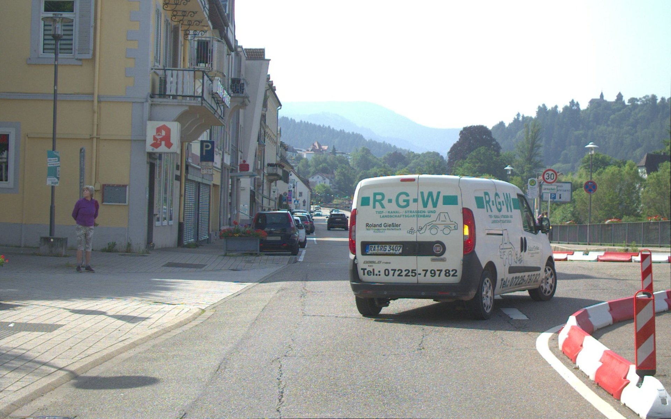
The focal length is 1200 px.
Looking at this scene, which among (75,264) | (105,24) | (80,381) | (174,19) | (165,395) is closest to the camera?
(165,395)

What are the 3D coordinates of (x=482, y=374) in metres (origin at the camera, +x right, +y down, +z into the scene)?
(1.31, 1.48, 10.55)

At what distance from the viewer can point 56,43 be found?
3195 cm

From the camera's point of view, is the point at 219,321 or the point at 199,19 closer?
the point at 219,321

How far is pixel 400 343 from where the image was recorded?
1269 cm

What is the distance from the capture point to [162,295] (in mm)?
19409

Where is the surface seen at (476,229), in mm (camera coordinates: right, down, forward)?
(1751, 291, 14652)

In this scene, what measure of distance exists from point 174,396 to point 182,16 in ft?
91.2

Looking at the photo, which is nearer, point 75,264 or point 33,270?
point 33,270

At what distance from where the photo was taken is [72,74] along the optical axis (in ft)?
104

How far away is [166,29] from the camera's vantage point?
107 feet

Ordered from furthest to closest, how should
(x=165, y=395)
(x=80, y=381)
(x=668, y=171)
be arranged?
(x=80, y=381), (x=165, y=395), (x=668, y=171)

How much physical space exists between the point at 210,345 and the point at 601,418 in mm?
5289

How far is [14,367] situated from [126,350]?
1.77 m

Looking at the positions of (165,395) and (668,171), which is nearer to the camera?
(668,171)

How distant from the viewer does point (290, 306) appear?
16991 millimetres

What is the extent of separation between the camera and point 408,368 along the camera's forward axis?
11016mm

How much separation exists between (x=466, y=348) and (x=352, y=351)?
122 cm

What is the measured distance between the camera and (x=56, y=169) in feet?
104

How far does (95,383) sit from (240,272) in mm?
15180

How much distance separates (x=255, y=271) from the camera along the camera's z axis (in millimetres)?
25605

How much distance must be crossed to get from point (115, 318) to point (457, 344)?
183 inches

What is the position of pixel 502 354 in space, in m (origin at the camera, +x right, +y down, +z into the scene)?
(1.69, 1.48, 11.93)
